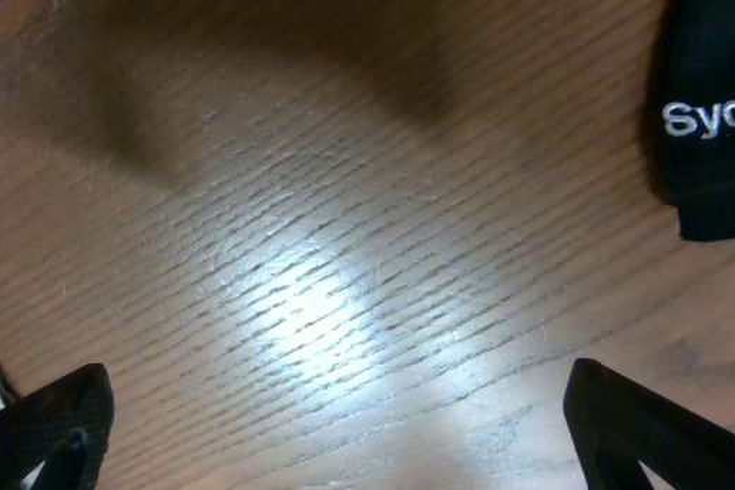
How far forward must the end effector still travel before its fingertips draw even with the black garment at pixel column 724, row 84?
For the fingertips to be even with the black garment at pixel column 724, row 84, the arm must advance 5.1cm.
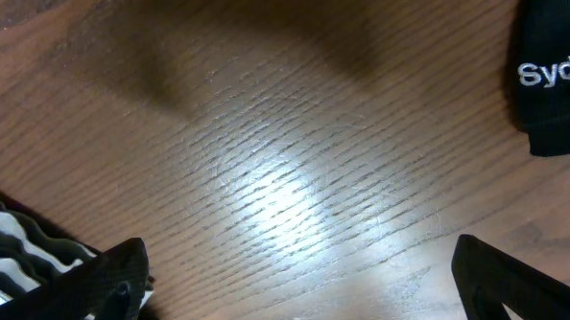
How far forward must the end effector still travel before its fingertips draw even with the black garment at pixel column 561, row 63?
For the fingertips to be even with the black garment at pixel column 561, row 63, the arm must advance 5.1cm.
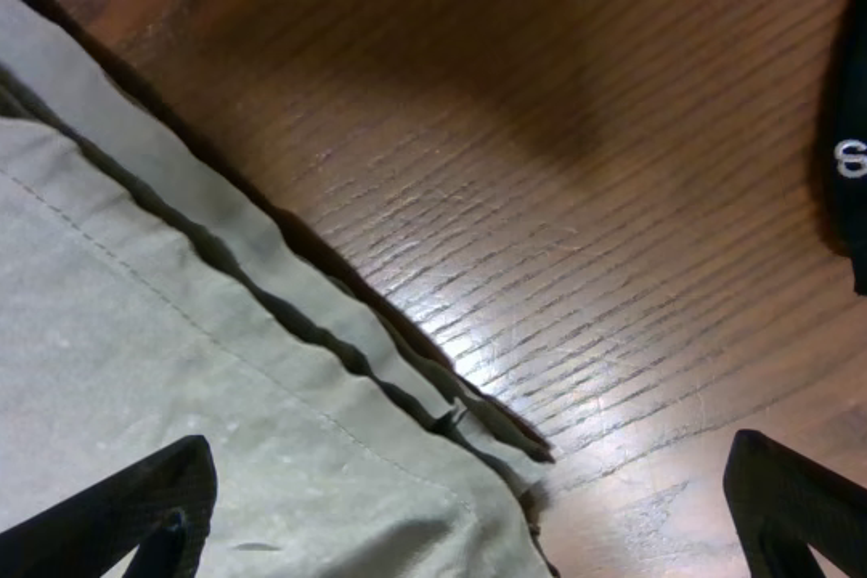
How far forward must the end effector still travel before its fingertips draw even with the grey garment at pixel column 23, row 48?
For the fingertips to be even with the grey garment at pixel column 23, row 48, the arm must advance 5.3cm.
